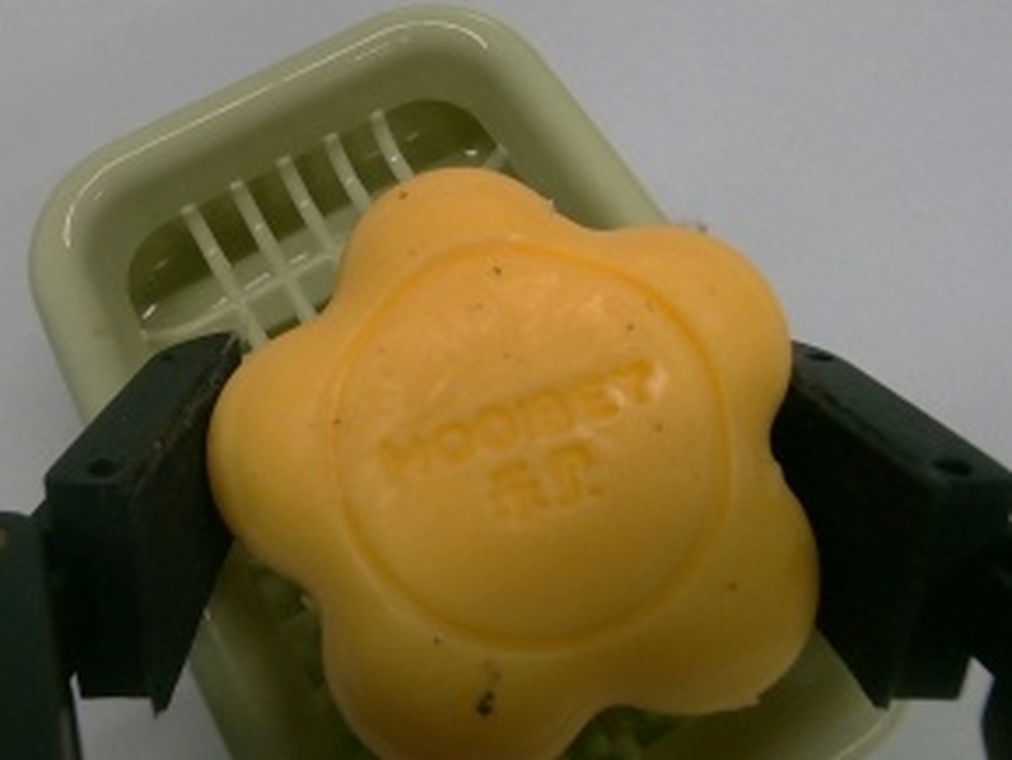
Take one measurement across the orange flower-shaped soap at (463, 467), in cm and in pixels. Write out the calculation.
Actual size ≈ 5.3 cm
Edges: (218, 498), (767, 429)
Size in the image = √((767 − 218)² + (498 − 429)²) = 553 px
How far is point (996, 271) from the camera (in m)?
0.140
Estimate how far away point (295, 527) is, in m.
0.068
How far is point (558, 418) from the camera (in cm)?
6.6
